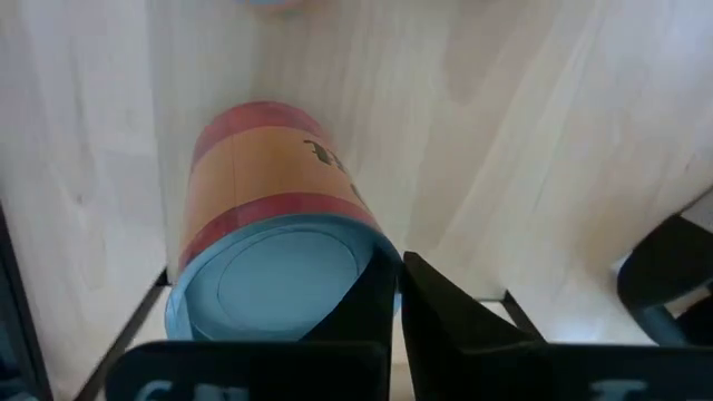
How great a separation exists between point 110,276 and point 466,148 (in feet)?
0.75

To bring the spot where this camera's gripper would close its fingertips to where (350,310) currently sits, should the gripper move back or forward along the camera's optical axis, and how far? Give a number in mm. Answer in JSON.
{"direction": "back", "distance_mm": 40}

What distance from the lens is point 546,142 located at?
0.18 meters

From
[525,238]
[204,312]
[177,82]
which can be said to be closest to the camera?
[204,312]

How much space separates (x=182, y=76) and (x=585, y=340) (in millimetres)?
345

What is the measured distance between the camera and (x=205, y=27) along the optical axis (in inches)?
5.81

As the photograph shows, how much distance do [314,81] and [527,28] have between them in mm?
98

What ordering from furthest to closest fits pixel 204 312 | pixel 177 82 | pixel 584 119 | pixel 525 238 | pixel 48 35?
1. pixel 525 238
2. pixel 584 119
3. pixel 48 35
4. pixel 177 82
5. pixel 204 312

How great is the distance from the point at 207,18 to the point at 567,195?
0.24 meters

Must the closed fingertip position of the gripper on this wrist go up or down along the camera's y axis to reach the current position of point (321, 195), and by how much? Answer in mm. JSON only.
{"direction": "up", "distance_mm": 21}

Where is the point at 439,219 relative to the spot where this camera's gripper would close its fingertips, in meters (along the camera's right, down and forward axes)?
(0.032, -0.011, 0.081)

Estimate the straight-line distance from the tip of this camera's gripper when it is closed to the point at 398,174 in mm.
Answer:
78

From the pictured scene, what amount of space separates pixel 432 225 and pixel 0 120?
0.23m

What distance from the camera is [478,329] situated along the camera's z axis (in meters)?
0.06

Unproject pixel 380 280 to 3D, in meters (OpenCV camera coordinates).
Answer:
(0.005, 0.018, 0.085)

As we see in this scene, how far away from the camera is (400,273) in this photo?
0.09m

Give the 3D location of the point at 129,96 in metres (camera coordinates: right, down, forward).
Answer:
(-0.121, -0.057, 0.188)

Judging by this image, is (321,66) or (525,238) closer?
(321,66)

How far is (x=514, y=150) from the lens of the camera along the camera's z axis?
0.596 ft

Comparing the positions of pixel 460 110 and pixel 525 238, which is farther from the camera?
pixel 525 238

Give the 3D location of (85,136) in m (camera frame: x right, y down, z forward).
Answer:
(-0.149, -0.037, 0.194)

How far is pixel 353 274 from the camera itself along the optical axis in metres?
0.11

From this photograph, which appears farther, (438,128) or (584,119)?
(584,119)

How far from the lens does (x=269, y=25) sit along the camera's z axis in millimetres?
149

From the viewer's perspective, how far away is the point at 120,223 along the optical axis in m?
0.21

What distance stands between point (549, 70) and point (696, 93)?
0.14 meters

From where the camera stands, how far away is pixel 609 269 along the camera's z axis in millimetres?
272
